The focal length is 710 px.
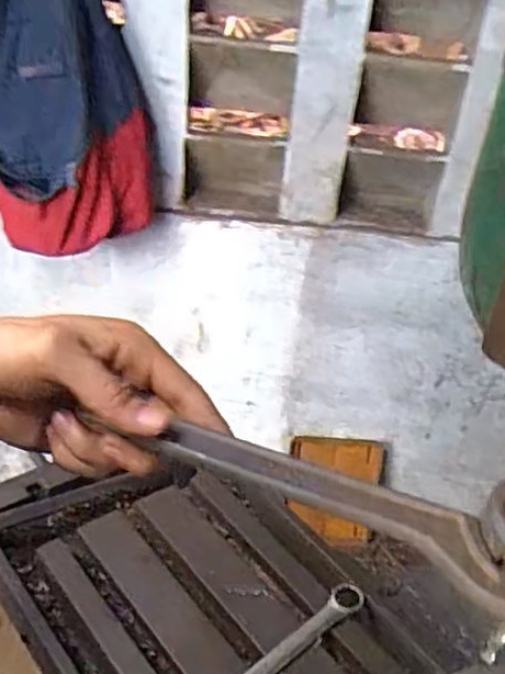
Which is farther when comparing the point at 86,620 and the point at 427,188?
the point at 427,188

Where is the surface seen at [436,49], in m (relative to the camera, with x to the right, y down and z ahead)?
(0.317, -0.486, 1.330)

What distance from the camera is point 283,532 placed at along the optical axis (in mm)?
672

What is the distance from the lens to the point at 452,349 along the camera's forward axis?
5.201 feet

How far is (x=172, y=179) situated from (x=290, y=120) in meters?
0.242

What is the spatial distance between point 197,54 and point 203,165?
0.666 feet

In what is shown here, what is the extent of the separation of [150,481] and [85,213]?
2.122 feet

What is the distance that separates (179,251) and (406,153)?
468mm

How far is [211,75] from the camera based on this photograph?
1337mm

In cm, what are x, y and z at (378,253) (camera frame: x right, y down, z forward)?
(25.2, -16.2, 147.9)

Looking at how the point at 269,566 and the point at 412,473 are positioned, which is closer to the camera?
the point at 269,566

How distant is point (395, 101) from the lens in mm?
1340

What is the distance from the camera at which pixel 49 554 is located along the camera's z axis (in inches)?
24.62

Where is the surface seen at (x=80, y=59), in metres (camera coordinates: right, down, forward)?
(-0.279, -0.440, 1.238)

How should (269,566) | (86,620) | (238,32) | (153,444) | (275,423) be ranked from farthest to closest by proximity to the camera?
(275,423), (238,32), (269,566), (86,620), (153,444)

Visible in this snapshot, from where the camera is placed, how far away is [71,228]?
4.044 feet

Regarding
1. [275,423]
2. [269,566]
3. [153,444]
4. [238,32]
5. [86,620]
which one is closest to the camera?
[153,444]

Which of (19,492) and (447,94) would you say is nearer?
(19,492)

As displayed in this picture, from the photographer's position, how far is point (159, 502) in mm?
691

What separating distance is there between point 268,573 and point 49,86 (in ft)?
3.017

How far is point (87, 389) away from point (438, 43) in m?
1.189

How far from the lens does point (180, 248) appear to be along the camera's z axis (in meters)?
1.468

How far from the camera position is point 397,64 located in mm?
1302
